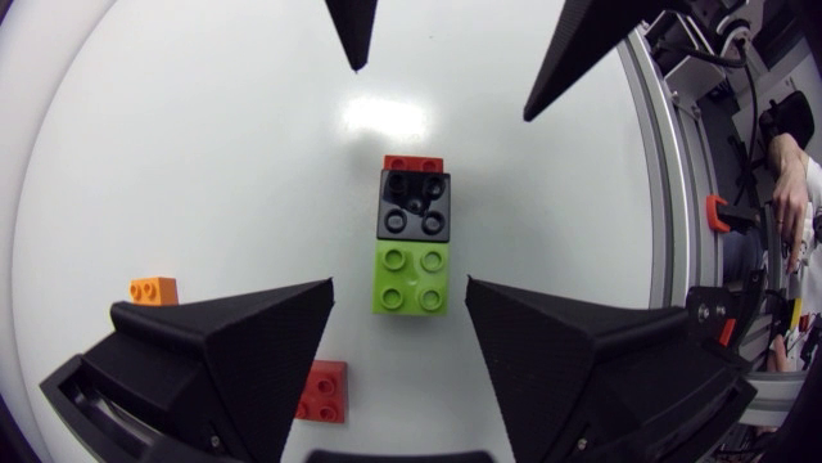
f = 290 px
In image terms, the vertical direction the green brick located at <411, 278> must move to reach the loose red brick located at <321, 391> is down.
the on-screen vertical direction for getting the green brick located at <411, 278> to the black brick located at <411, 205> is up
